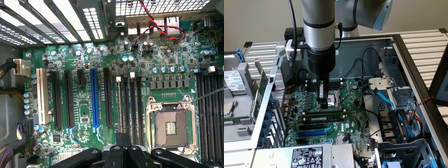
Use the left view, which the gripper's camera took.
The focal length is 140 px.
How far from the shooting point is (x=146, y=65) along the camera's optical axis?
21.8 centimetres

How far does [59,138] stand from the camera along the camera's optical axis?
0.221 metres

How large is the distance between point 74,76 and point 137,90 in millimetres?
103

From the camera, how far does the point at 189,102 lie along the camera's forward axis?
21.1cm

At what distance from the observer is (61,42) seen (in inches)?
8.47

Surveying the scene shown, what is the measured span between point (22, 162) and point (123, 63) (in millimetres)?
223

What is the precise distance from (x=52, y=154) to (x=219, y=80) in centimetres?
28.8

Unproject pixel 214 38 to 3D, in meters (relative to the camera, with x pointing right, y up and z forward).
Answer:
(0.161, 0.075, 0.214)

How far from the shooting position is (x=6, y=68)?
16.5cm

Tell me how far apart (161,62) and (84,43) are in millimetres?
127

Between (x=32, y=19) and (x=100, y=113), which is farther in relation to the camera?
(x=100, y=113)

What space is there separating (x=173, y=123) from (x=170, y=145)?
0.114 feet

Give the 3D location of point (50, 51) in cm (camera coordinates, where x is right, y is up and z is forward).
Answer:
(-10.0, 5.5, 22.3)

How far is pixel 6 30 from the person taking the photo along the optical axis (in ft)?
0.525

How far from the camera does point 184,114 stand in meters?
0.213

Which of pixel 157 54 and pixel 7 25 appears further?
pixel 157 54

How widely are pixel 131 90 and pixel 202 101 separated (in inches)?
4.34

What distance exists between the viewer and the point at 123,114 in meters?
0.217

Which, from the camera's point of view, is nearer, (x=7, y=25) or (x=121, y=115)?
(x=7, y=25)

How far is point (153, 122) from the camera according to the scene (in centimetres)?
21.6

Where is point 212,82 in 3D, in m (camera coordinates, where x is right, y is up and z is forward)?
(0.155, 0.005, 0.209)
